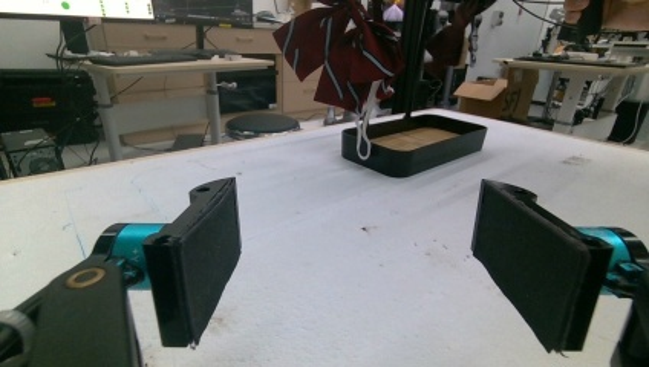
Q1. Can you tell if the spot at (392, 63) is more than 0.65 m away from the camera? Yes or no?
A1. no

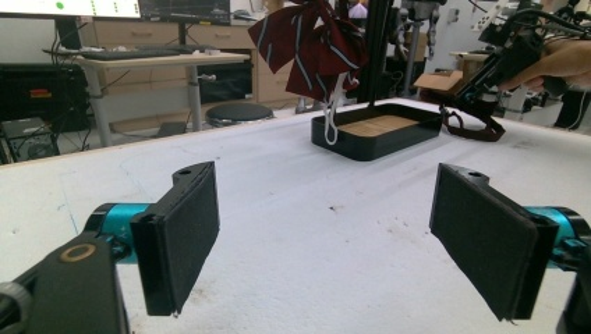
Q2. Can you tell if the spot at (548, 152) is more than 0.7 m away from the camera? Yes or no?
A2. no

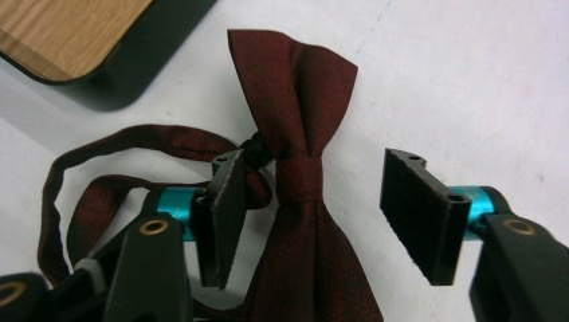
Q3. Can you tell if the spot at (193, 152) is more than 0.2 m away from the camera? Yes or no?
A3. no

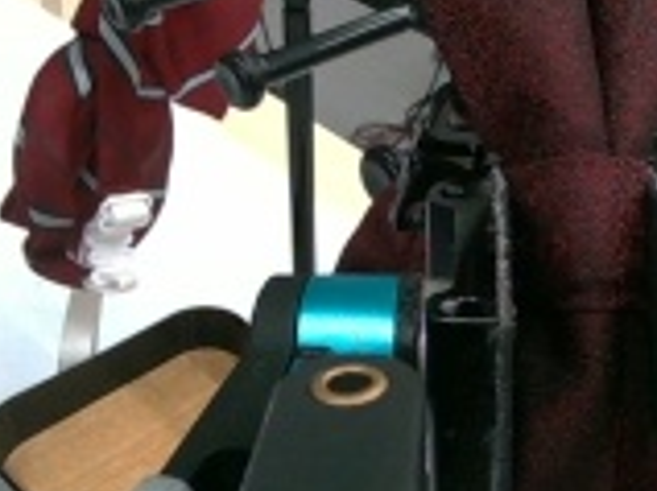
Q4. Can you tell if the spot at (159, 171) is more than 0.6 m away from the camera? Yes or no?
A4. no

